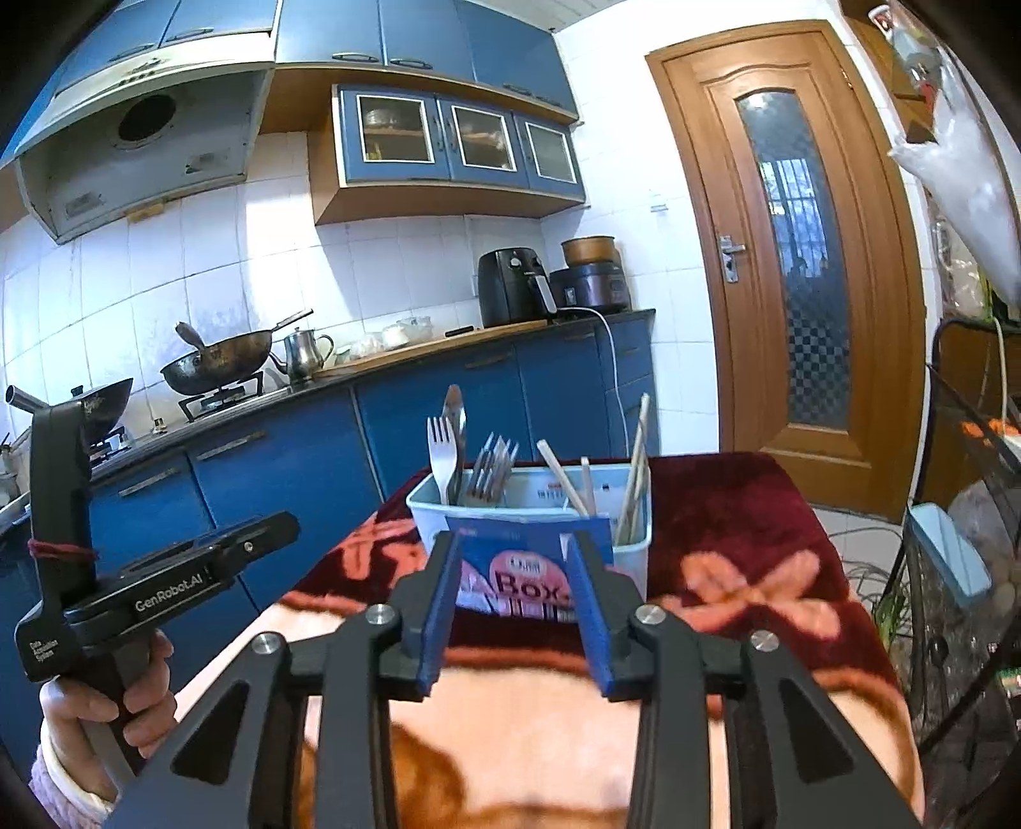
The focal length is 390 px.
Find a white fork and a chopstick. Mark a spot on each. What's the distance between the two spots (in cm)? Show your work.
White fork: at (438, 427), depth ~ 33.6 cm
Chopstick: at (544, 447), depth ~ 31.5 cm
Gap across the image ~ 9.1 cm
Depth gap = 33.6 - 31.5 = 2.1 cm
Straight-line distance = sqrt(gap across the image**2 + depth gap**2) = sqrt(9.1**2 + 2.1**2) = 9.3 cm
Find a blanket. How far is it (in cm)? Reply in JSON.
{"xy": [515, 741], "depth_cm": 19.4}
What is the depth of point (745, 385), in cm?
130.8
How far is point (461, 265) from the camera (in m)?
1.475
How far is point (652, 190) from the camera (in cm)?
127.0
